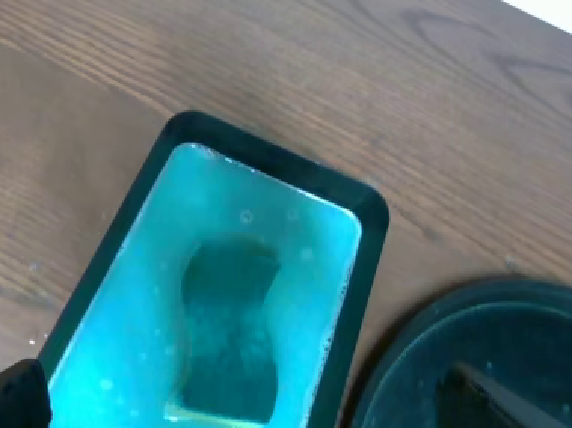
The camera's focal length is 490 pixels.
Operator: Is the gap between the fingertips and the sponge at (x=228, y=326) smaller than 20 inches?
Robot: Yes.
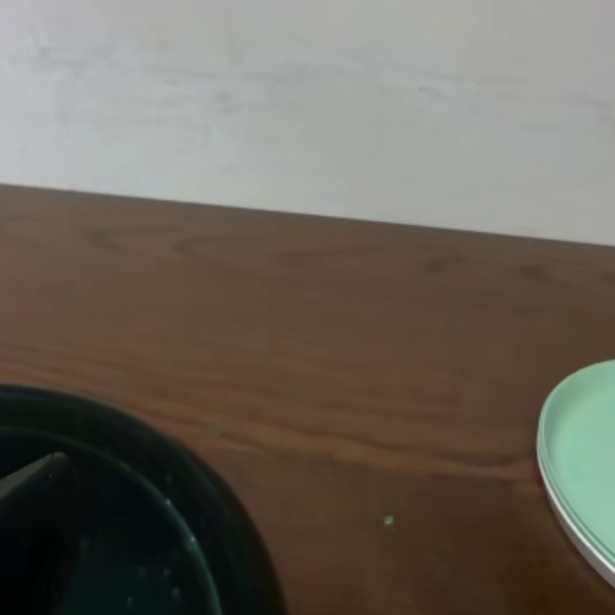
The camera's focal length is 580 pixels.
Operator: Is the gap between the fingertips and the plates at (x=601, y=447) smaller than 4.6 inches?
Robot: No.
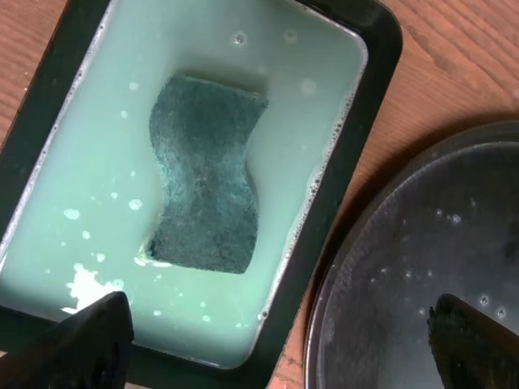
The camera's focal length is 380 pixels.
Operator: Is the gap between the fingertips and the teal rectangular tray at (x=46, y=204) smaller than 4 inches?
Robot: No.
